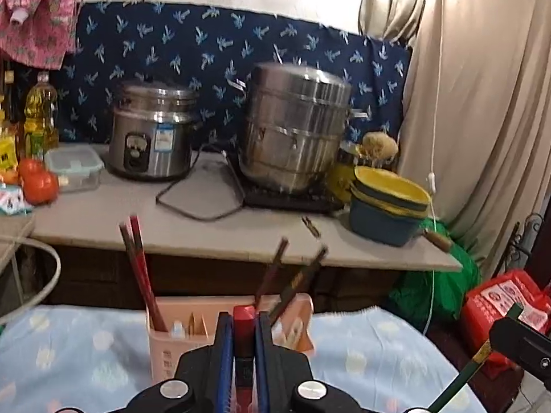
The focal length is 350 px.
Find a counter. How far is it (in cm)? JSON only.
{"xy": [220, 224], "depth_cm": 79.2}
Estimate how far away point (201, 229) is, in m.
0.758
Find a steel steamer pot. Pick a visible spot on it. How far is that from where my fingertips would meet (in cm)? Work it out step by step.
Where the fingertips would meet: pixel (242, 321), depth: about 13.1 cm
Steel steamer pot: pixel (294, 122), depth: about 81.2 cm
Ahead = object depth - fingertip depth = 81.2 - 13.1 = 68.1 cm
Right of the fingertips: about 12.4 cm
Down from the fingertips: about -29.4 cm
Distance = sqrt(ahead^2 + right^2 + down^2) = sqrt(68.1^2 + 12.4^2 + (-29.4)^2) = 75.2 cm
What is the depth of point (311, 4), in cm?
109.1
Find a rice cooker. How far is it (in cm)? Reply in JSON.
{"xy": [151, 139], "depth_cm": 86.3}
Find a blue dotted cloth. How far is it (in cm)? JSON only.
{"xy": [386, 373], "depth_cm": 47.0}
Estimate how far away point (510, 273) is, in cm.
104.9
